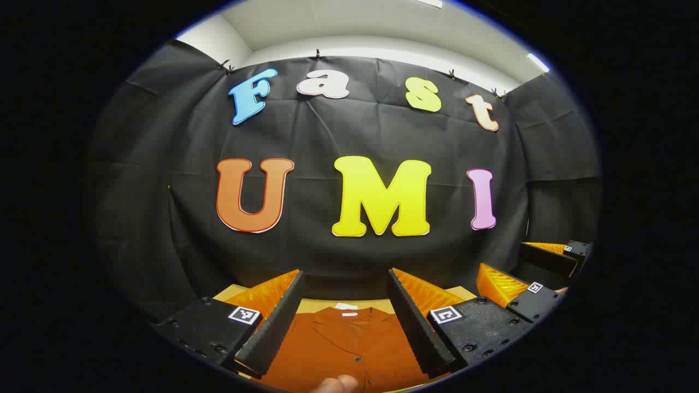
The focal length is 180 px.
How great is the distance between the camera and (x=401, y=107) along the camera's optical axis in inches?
23.29

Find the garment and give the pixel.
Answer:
[338, 343]

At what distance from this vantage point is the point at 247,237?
538mm

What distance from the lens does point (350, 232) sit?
21.92 inches

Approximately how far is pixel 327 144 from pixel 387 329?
73.3 cm

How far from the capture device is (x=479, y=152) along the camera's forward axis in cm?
59.6

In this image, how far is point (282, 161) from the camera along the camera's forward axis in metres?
0.564

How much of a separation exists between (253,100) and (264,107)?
0.285 feet

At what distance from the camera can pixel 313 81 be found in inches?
22.86

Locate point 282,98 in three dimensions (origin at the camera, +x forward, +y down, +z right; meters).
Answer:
(0.574, -0.481, -0.274)

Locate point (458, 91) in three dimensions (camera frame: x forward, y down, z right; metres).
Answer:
(0.605, -0.647, 0.581)

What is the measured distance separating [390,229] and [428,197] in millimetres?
192

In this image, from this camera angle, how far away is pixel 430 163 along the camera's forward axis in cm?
58.6

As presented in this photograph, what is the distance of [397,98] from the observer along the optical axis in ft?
1.943

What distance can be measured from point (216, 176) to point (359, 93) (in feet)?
2.242
